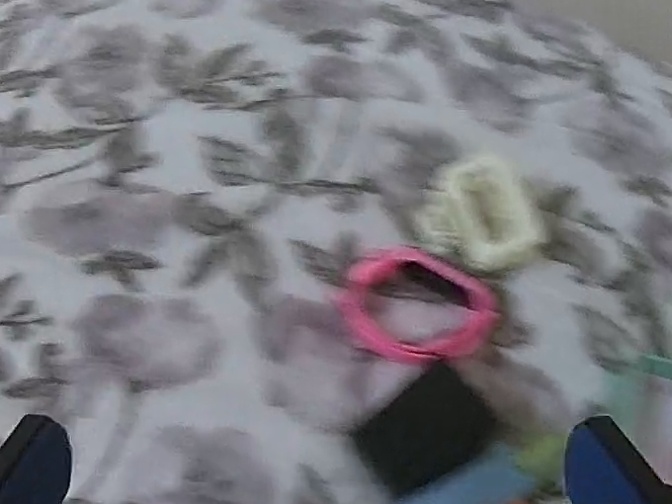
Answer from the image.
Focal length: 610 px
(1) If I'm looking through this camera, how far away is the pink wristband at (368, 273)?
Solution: 269 mm.
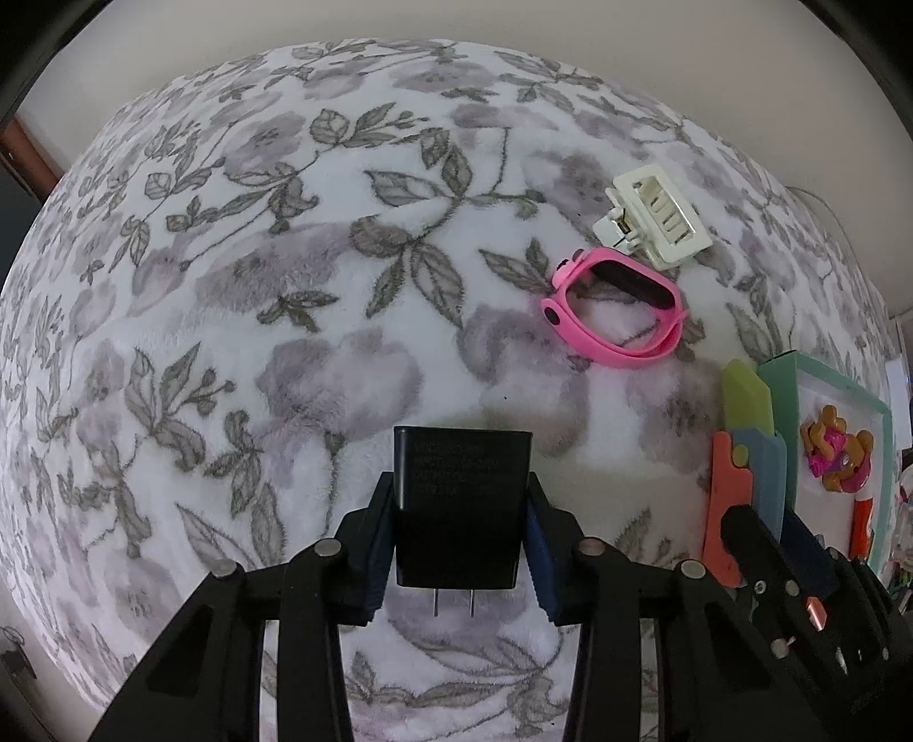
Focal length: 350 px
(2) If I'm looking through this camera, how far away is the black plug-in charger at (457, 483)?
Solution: 97 mm.
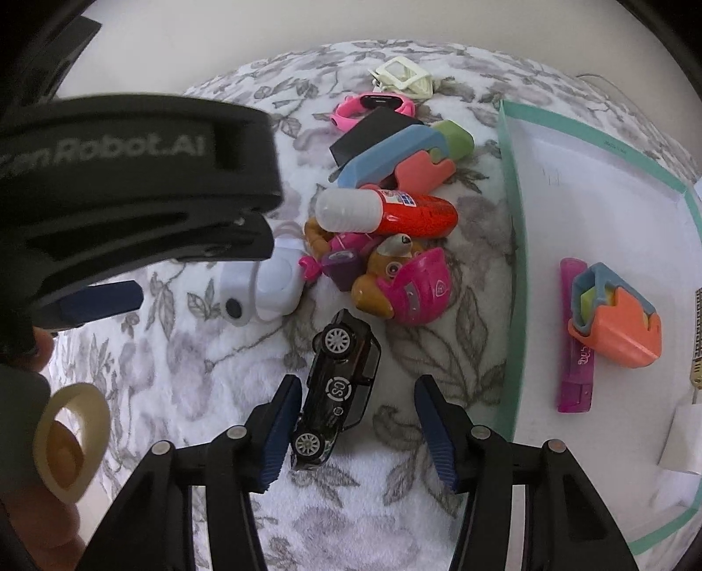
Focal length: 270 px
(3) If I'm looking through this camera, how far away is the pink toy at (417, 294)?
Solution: 102 mm.
